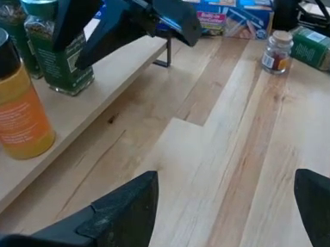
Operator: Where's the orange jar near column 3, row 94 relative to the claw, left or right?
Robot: left
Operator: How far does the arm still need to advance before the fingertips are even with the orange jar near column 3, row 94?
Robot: 4.3 in
